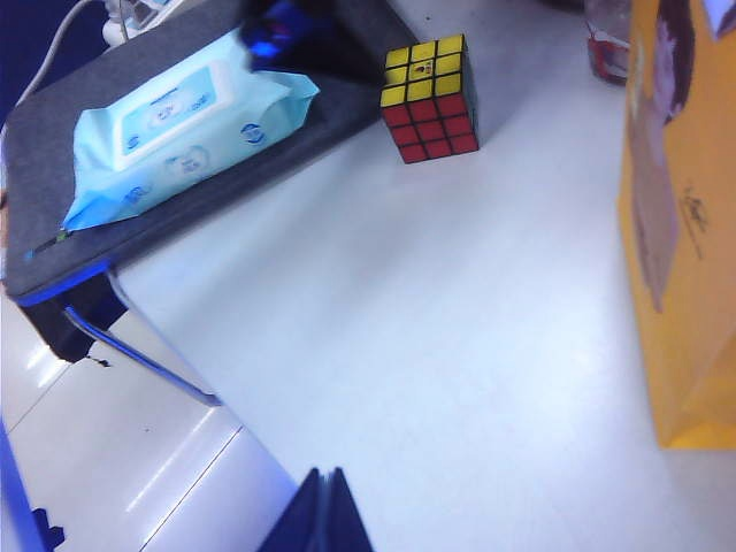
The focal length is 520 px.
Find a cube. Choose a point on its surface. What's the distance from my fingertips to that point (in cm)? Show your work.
Where the fingertips would meet: pixel (325, 477), depth: about 9.6 cm
Cube: pixel (429, 98), depth: about 34.9 cm
Ahead = object depth - fingertip depth = 34.9 - 9.6 = 25.3 cm
Right of the fingertips: about 4.6 cm
Down from the fingertips: about -15.5 cm
Distance = sqrt(ahead^2 + right^2 + down^2) = sqrt(25.3^2 + 4.6^2 + (-15.5)^2) = 30.0 cm
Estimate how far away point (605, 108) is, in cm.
36.5
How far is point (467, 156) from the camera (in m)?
0.389
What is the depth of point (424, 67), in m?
0.363
